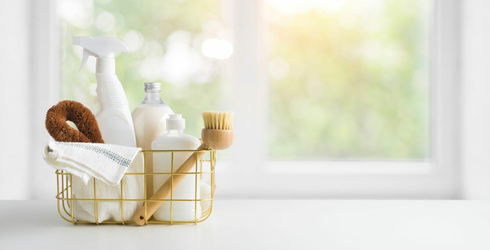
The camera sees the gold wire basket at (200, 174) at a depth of 42.0 inches.
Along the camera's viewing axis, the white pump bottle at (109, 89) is 39.2 inches out.
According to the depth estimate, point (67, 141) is 37.6 inches from the camera.
